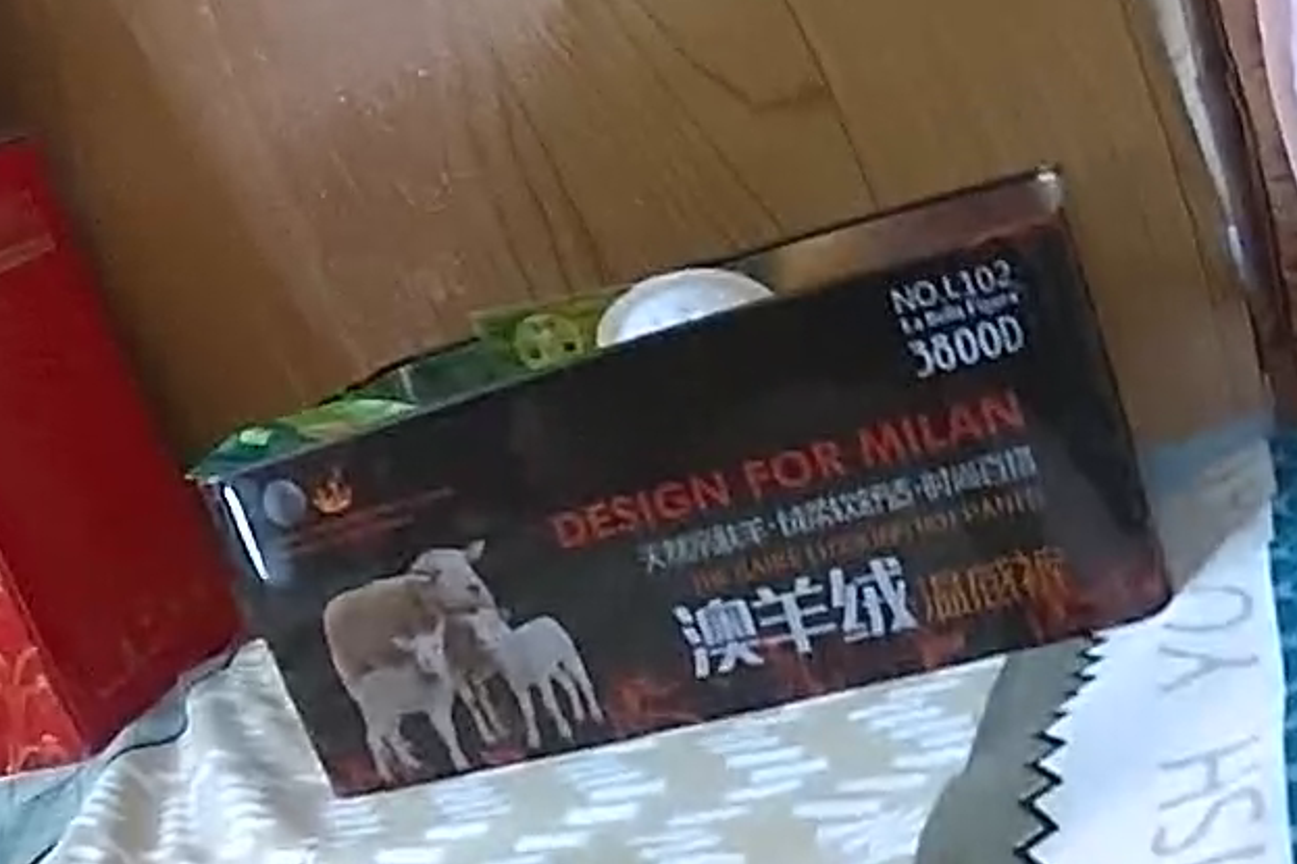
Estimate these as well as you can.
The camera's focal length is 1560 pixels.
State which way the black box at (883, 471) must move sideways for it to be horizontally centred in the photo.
Left
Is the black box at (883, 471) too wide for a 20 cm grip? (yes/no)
No
